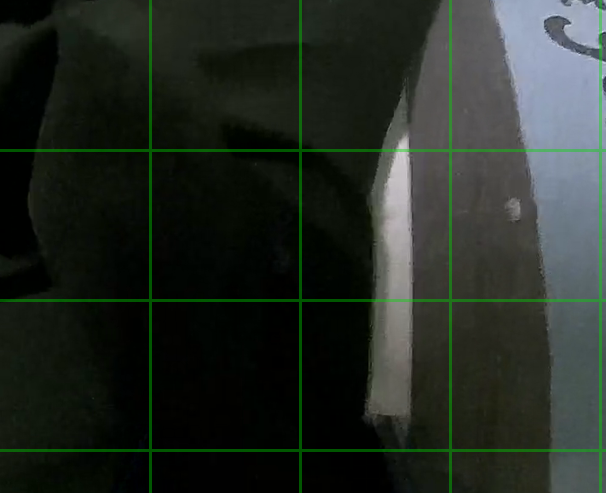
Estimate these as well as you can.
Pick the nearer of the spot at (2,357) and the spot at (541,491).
The spot at (541,491)
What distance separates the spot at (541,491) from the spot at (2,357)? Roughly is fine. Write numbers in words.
Seventeen centimetres
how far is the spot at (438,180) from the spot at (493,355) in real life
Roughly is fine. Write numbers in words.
Six centimetres
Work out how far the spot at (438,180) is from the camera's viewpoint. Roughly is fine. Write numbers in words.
Sixteen centimetres
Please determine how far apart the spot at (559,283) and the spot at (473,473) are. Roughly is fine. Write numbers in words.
Six centimetres
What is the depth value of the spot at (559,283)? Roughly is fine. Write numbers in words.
Fourteen centimetres
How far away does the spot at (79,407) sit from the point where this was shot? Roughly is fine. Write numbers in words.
Fourteen centimetres
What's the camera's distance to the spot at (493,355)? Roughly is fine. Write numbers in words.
Fourteen centimetres
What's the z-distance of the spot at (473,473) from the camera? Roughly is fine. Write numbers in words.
Thirteen centimetres
